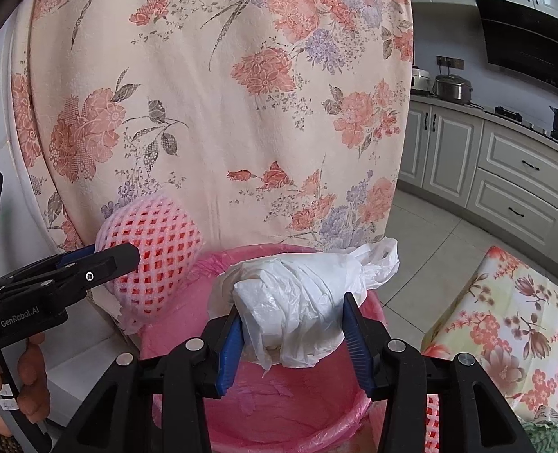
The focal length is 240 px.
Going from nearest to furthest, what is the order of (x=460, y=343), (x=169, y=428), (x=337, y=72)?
(x=169, y=428), (x=460, y=343), (x=337, y=72)

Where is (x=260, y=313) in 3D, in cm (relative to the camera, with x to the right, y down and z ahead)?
(-0.9, 3.8, 10.0)

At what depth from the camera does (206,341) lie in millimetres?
77

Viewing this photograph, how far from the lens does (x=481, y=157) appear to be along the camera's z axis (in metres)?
1.077

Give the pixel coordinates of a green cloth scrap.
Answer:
[542, 436]

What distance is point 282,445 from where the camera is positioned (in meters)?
0.111

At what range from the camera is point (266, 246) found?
0.977 ft

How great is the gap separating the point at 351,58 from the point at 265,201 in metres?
0.298

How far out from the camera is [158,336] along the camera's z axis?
0.213 meters

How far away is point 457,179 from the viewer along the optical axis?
1292mm

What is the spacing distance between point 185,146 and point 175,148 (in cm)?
1.3

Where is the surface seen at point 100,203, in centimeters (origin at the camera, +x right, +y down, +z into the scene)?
(-19.0, -2.8, 20.5)

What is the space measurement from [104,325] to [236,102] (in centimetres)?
36.1

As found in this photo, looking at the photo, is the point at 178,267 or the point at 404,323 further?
the point at 404,323

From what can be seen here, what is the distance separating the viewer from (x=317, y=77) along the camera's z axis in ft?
1.048

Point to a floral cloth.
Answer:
[534,342]

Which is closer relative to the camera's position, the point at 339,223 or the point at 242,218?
the point at 242,218

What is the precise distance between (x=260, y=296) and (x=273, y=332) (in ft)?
0.061

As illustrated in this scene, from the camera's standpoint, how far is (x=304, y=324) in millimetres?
107
